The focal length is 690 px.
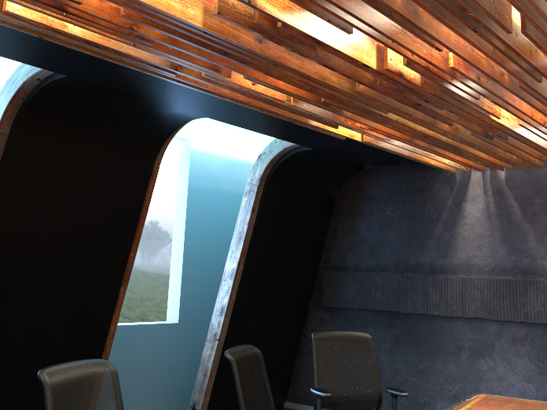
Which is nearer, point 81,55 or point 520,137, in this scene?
point 81,55

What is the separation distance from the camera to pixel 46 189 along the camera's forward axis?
5.73 metres

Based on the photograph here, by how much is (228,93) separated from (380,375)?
16.1ft

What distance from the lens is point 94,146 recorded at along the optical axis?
5.98 metres

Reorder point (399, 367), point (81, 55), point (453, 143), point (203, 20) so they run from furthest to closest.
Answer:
1. point (399, 367)
2. point (453, 143)
3. point (81, 55)
4. point (203, 20)

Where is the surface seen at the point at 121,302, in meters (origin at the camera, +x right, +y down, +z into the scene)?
(-1.45, 0.91, 6.74)

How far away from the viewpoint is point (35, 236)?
5778 millimetres

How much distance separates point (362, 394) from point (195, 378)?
3.30m

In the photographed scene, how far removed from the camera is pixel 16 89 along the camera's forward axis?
17.0 feet

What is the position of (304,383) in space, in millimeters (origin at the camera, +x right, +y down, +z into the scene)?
(393, 2249, 9245)

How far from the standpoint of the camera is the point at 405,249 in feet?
28.1

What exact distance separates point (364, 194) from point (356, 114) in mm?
3739

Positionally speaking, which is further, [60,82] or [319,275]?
[319,275]

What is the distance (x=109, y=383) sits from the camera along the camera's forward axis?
368 cm

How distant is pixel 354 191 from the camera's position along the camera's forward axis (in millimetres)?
9054

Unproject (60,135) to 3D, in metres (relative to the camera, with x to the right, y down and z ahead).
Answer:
(-1.77, -0.57, 5.67)

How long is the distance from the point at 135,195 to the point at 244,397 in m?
2.78

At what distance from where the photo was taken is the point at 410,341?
27.6 ft

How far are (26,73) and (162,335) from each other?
4089mm

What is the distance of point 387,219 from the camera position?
8.74 meters

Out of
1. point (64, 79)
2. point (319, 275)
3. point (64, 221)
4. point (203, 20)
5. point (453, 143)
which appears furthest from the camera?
point (319, 275)

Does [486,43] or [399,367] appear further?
[399,367]

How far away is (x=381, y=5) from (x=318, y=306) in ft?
21.2
